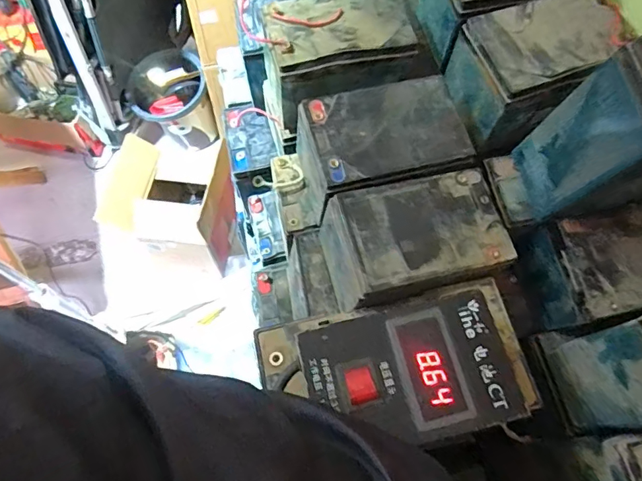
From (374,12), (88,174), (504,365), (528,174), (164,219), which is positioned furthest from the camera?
(88,174)

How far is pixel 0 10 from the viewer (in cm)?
155.8

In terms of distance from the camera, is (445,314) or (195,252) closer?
(445,314)

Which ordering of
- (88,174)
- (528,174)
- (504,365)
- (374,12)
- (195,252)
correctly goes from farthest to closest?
(88,174), (195,252), (374,12), (528,174), (504,365)

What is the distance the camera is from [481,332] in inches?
13.38

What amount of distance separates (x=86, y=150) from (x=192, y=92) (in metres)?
0.458

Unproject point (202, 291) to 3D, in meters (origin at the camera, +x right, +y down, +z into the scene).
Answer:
(-0.362, 0.156, 1.434)

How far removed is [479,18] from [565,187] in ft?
0.621

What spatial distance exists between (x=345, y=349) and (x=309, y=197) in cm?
23.0

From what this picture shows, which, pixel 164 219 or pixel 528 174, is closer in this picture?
pixel 528 174

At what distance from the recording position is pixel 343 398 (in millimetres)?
316

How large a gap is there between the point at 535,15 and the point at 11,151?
1.702m

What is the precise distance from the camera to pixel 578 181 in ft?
1.244

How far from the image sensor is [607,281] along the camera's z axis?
1.367 ft

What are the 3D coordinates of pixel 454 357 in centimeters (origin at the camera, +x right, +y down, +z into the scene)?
(9.4, 8.3, 33.2)

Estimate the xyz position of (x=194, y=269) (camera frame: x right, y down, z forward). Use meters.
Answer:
(-0.379, 0.086, 1.406)

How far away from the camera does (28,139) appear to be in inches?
62.26

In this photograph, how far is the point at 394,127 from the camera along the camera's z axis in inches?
17.61

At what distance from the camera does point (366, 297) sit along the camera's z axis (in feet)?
1.309

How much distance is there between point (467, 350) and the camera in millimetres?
335

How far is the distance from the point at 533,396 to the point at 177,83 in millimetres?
1368

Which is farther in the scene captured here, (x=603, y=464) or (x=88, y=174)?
(x=88, y=174)

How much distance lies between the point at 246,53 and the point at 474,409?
480 millimetres
